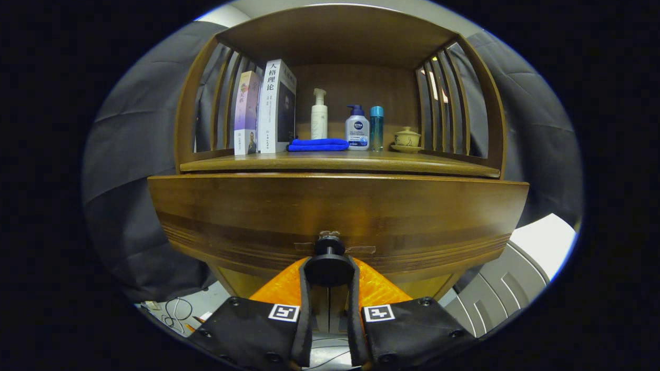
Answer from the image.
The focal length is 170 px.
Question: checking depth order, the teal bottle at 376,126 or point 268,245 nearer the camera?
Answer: Point 268,245

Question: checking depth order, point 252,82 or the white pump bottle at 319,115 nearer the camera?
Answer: Point 252,82

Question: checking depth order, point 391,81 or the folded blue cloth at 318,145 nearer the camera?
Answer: The folded blue cloth at 318,145

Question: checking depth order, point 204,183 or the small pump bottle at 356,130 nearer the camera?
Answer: Point 204,183

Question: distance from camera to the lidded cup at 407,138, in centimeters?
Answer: Around 41.3 centimeters

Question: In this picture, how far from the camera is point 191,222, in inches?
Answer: Around 6.6 inches

